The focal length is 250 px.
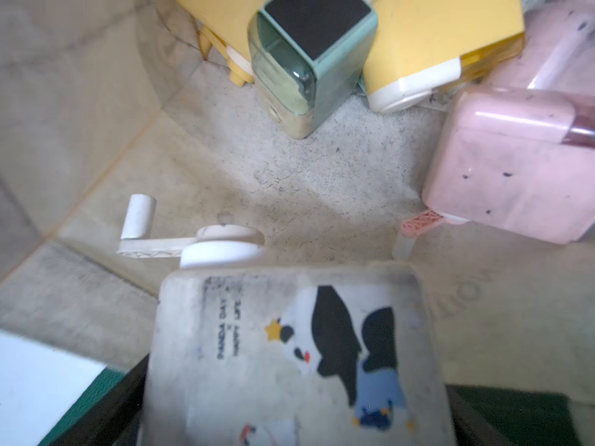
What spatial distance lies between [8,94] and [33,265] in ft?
0.173

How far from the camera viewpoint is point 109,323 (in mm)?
100

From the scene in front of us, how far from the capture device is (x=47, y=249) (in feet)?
0.286

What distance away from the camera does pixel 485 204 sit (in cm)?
14.9

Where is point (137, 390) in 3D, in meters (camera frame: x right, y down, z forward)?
(-0.046, 0.044, 0.068)

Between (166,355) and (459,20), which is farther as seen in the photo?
(459,20)

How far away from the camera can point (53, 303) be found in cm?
8.6

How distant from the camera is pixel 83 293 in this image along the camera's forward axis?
9.4cm

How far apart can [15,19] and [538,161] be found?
0.693 ft

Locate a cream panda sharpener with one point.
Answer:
(293, 339)

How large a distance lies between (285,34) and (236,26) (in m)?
0.049

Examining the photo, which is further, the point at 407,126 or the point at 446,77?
the point at 407,126

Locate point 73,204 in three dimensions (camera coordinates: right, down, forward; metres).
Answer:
(-0.092, -0.007, 0.097)

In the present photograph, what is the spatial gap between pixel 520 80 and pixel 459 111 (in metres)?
0.064

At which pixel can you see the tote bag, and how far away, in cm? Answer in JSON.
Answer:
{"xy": [274, 181], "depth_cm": 19.5}

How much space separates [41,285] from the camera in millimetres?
84

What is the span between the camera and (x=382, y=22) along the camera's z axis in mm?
158

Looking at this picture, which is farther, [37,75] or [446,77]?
[446,77]

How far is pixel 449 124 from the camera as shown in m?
0.144
